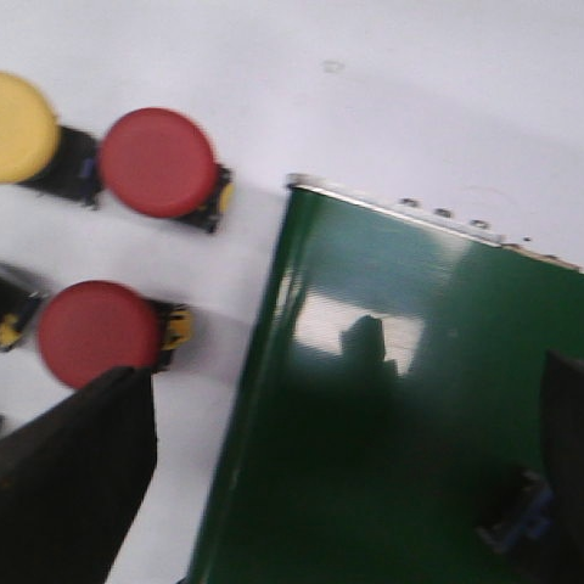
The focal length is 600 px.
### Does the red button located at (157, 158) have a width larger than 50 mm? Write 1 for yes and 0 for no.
0

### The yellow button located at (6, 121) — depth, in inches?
roughly 7.7 in

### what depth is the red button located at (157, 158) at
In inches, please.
roughly 7.9 in

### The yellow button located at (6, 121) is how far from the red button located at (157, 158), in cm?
roughly 4.8 cm

